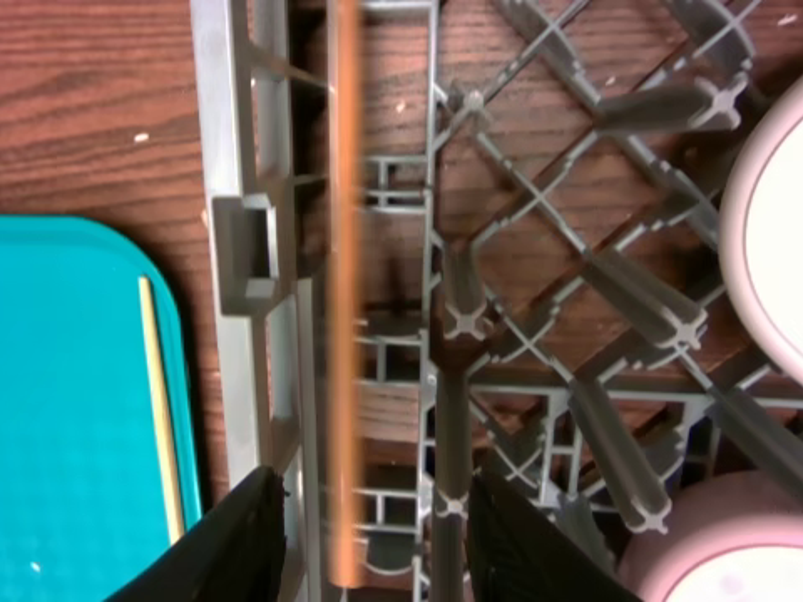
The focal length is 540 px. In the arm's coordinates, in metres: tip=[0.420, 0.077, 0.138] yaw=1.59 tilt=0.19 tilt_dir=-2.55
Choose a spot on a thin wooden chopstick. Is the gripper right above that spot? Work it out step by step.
Thin wooden chopstick: pixel (153, 350)
Where the gripper would land: (409, 299)
Offset right in the picture ≈ -0.117 m
Offset up in the picture ≈ -0.029 m
Picture right, in the arm's axes = (cos(yaw), sin(yaw)) = (cos(1.59), sin(1.59)) = (-0.019, 1.000)
Picture up, in the arm's axes = (-sin(yaw), cos(yaw)) = (-1.000, -0.019)
Move = offset right · picture right + offset up · picture up = -0.117 · (-0.019, 1.000) + (-0.029) · (-1.000, -0.019) = (0.031, -0.116) m
Target = tip + move = (0.420, 0.077) + (0.031, -0.116) = (0.451, -0.039) m
Length of the move = √(0.031² + (-0.116)²) = 0.120 m
Lined up (within 0.02 m)? 0.120 ≥ 0.02, so no
